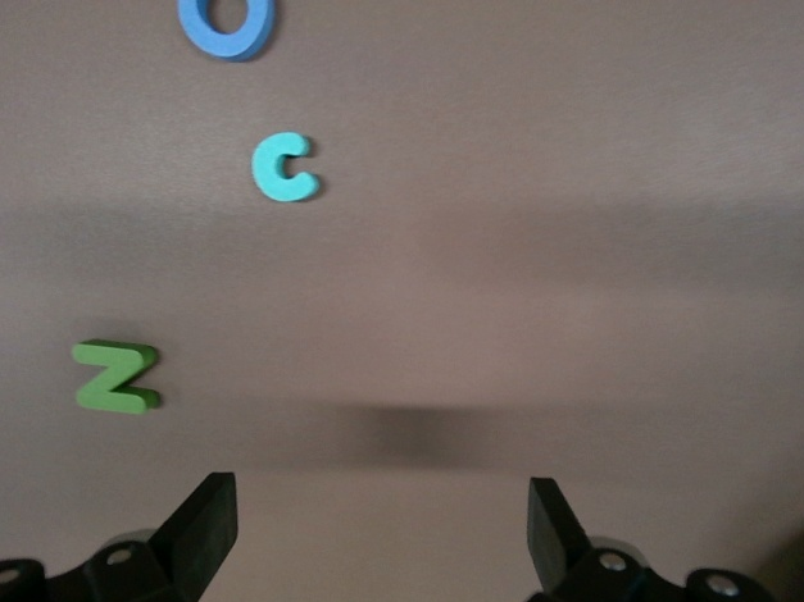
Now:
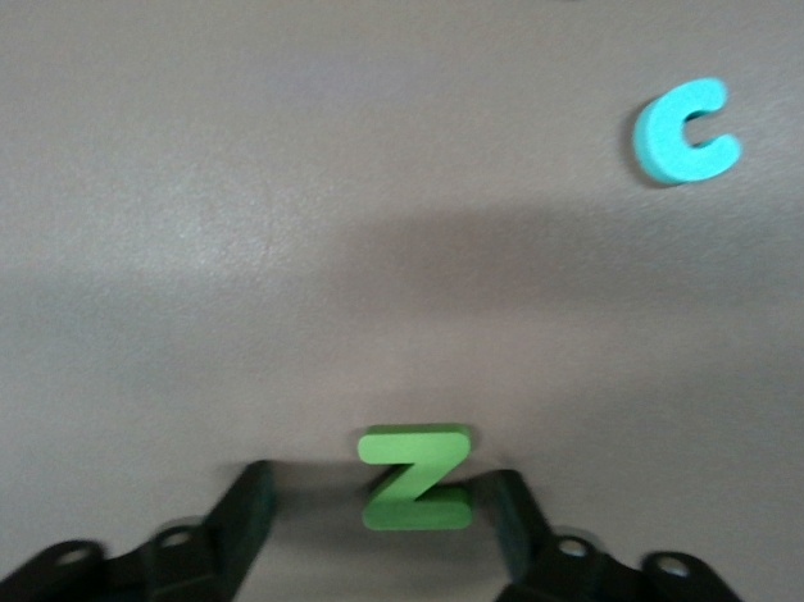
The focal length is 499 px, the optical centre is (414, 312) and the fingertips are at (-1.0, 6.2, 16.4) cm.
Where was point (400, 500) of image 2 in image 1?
[100, 390]
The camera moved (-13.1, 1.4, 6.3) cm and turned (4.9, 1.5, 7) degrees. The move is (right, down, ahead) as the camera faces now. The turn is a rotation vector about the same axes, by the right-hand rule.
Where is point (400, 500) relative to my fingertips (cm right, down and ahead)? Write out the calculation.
Same point in image 1: (100, 390)
Lens distortion: small
Corrected for the turn = (100, 390) rotated by (-4.9, -1.5, -7) degrees = (90, 476)
Parallax in x = 90 - 400 = -310 px
Pixels from centre = 90 - 414 = -324 px
Depth = (focal length * move right - pixels from centre * move ahead) / parallax = (499 * (-13.1) - (-324) * 6.3) / (-310) = (-6536.9 - (-2041.2)) / (-310) = -4495.7 / (-310) = 14.5 cm
Right of the camera = (x - centre x) * depth / focal length = (400 - 414) * 14.5 / 499 = -0.4 cm
Down from the camera = (y - centre y) * depth / focal length = (500 - 312) * 14.5 / 499 = 5.5 cm
Offset = (right, down, depth) - fingertips = (-0.4, 5.5, 14.5) - (-1.0, 6.2, 16.4) = (0.6, -0.7, -1.9) cm
Between the fingers? yes
